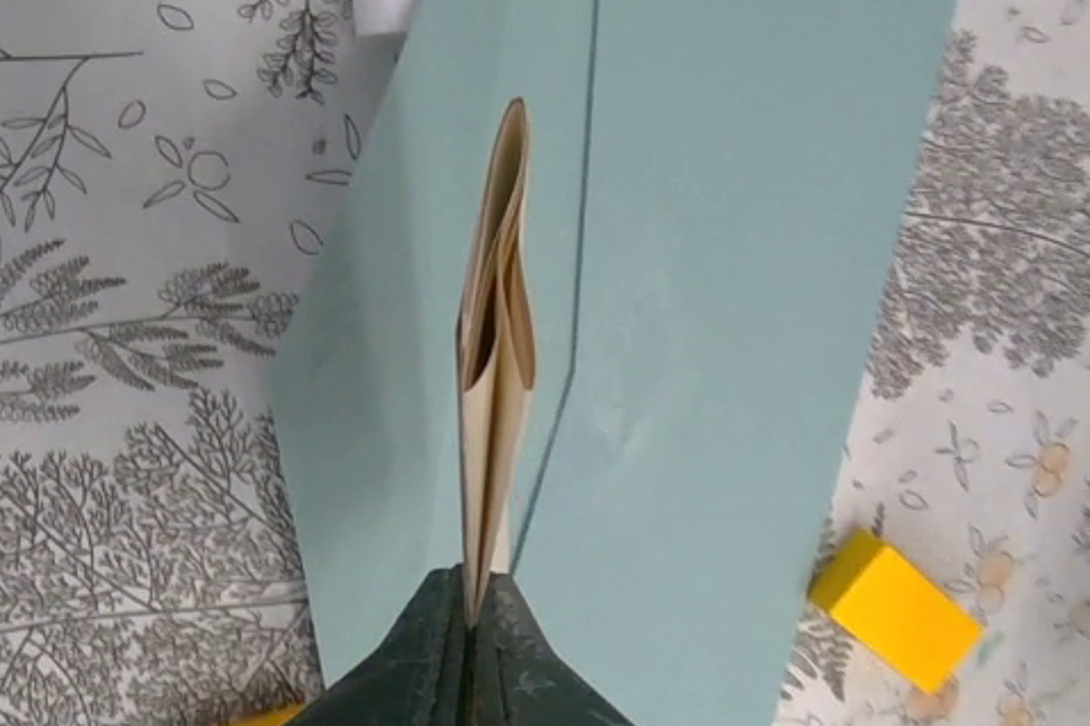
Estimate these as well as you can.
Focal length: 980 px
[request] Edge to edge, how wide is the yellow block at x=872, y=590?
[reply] 2.4 centimetres.
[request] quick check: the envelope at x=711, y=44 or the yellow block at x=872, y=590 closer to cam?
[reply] The envelope.
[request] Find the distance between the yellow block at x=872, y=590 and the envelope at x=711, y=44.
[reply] 14.7 centimetres.
